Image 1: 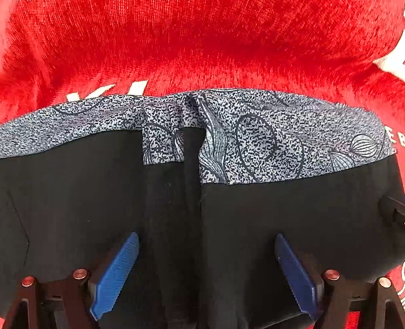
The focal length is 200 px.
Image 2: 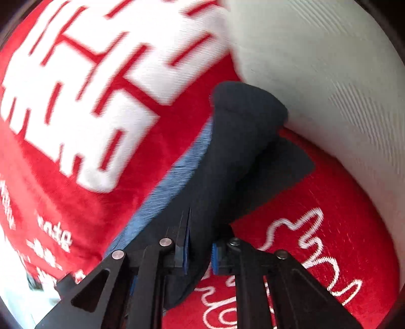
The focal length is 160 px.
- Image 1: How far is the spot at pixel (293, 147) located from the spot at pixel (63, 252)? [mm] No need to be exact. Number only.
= 192
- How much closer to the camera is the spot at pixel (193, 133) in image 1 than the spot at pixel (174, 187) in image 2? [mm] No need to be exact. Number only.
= 55
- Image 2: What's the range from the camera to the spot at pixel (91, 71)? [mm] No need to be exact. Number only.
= 137
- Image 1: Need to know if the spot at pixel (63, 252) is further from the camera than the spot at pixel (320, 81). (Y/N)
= N.
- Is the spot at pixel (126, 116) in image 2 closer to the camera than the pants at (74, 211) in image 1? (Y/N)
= N.
